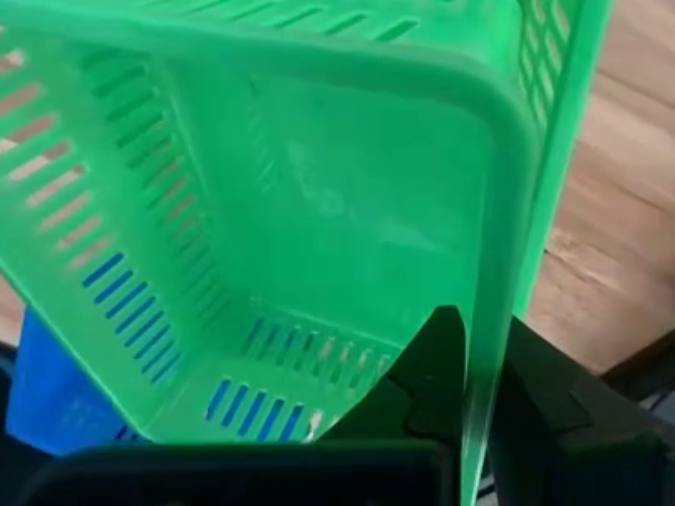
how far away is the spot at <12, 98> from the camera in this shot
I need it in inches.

5.1 inches

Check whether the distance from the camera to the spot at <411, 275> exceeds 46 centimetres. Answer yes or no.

no

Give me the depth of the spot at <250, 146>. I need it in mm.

173 millimetres

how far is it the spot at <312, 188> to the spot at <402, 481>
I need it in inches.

5.8 inches

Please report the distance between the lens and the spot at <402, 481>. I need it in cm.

3.4 centimetres

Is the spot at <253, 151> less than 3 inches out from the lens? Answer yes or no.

no

